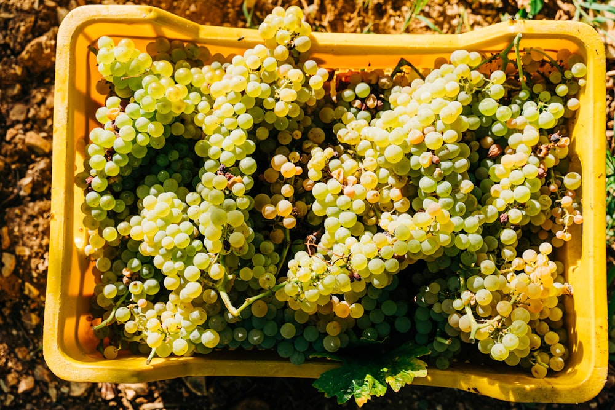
So how far away from us is the yellow plastic crate in this picture? (Unit: centimeters)
Answer: 73.3
Length of the straight line joining the surface at x=243, y=332 and the grape leaf near x=371, y=373? (Unit: centimeters)
Answer: 12.1
Report the depth value at the surface at x=436, y=264. (Unit: centimeters)
Answer: 70.0
